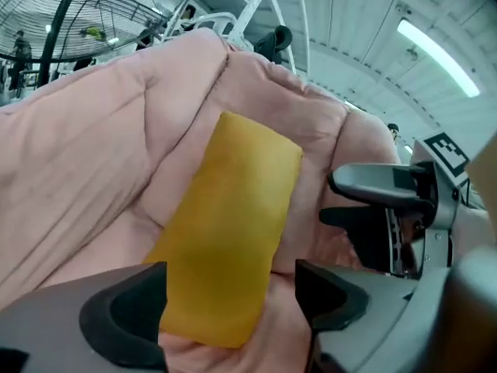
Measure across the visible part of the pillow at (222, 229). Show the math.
Real size ≈ 13.5 cm
Endpoints: (174, 214), (276, 247)
Size in the image = √((276 − 174)² + (247 − 214)²) = 107 px
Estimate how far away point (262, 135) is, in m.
0.214
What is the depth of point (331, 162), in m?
0.309
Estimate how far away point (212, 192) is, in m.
0.167
